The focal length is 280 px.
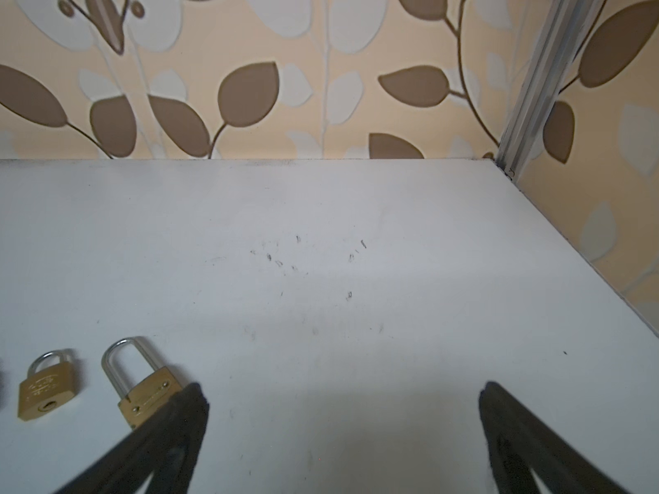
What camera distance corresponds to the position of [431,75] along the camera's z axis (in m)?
0.399

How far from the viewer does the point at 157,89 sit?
1.387ft

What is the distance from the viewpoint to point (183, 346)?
216 millimetres

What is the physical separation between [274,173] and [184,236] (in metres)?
0.159

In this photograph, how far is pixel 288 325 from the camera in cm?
22.5

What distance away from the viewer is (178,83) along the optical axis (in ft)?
1.368

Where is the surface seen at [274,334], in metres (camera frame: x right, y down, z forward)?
(-0.042, 0.064, 0.221)

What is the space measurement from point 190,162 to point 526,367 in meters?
0.483

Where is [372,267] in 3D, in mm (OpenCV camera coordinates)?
(43, 19, 269)

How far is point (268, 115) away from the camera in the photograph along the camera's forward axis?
44.0cm

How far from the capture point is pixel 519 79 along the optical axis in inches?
15.72

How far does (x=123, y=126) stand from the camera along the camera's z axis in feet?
1.497

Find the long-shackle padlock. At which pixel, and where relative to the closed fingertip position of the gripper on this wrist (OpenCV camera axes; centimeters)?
[144, 392], offset (-11.9, 3.7, 8.6)

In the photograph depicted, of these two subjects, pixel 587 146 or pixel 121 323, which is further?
pixel 587 146

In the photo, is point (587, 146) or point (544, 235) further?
point (587, 146)

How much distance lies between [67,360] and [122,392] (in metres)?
0.057

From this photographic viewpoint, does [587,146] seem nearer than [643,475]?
No

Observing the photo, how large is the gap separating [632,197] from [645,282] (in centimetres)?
8.7
